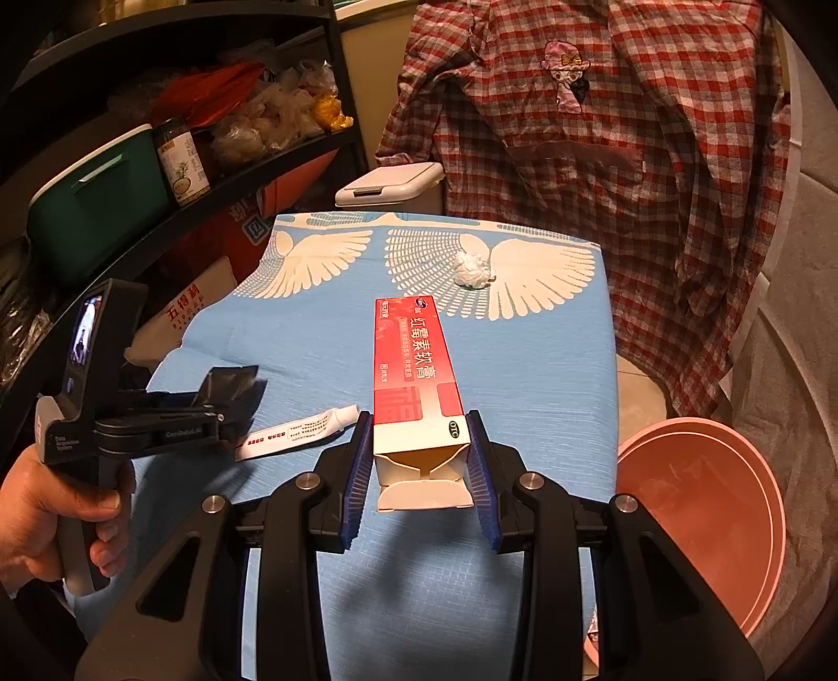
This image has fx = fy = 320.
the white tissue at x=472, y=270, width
4.6 centimeters.
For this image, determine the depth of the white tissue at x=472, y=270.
33.1 centimeters.
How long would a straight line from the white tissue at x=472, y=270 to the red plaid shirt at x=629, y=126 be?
40.6 centimeters.
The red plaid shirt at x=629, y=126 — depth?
35.3 centimeters.
